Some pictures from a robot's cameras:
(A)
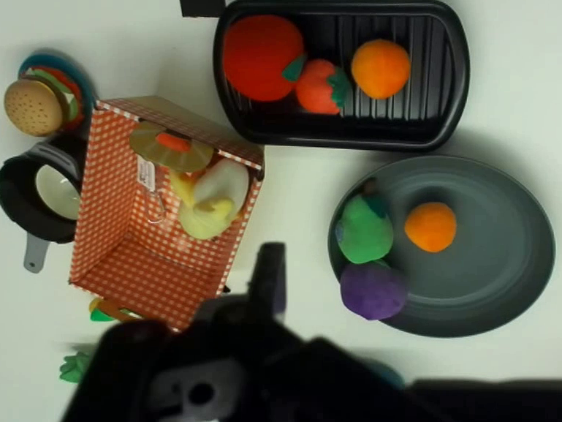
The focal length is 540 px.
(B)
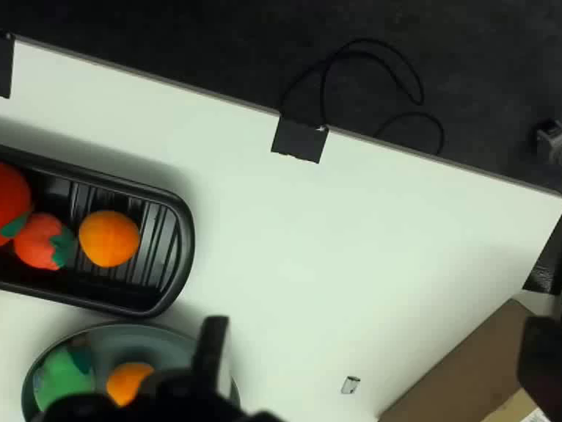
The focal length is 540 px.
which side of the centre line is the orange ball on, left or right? Left
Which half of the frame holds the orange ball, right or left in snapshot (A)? Right
